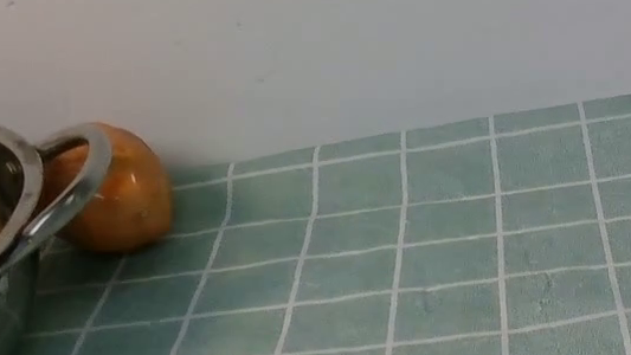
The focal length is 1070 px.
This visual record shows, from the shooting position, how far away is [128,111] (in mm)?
617

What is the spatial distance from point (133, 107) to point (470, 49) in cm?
18.9

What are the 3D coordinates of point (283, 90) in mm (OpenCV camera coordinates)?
(-17, -47, 600)

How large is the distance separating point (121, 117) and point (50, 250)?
0.086 metres

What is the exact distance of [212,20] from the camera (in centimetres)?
58.4

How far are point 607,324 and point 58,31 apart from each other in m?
0.338

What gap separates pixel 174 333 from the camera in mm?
484

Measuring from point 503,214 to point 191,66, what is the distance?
0.195 metres

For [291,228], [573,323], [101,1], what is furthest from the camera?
[101,1]

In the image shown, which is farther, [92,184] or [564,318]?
[92,184]

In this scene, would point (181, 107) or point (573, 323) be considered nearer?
point (573, 323)

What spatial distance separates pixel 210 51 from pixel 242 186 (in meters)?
0.074

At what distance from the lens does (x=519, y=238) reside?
0.487m

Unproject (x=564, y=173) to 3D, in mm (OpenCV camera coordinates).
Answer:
(124, -3, 529)

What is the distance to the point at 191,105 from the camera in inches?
24.03

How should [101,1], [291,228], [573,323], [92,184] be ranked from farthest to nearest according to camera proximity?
1. [101,1]
2. [291,228]
3. [92,184]
4. [573,323]

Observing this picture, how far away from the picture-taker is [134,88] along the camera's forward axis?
609 mm

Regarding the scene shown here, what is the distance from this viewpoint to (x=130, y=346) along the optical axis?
48.2cm

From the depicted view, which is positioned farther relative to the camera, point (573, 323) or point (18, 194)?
point (18, 194)

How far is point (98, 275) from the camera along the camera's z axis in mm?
548

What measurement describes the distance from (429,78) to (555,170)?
0.094 meters

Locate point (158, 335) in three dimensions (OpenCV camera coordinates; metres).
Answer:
(-0.070, 0.071, 0.485)

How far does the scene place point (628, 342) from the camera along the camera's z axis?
39.9 centimetres
